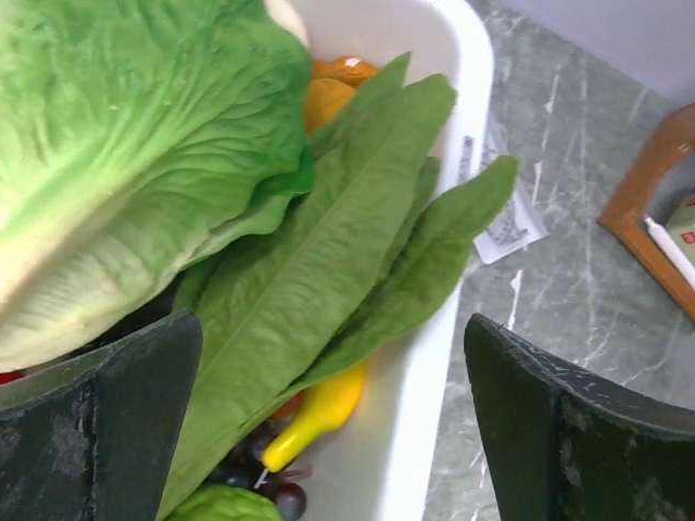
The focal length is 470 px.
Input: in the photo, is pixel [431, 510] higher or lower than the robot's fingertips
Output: Lower.
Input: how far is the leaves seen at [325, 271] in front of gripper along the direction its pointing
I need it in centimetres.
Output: Approximately 4.2cm.
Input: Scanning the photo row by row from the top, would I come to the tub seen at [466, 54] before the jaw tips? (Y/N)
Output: Y.
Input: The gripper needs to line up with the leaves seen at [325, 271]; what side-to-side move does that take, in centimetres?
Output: 0.5cm left.
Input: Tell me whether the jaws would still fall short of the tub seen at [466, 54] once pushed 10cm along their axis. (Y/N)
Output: Y.
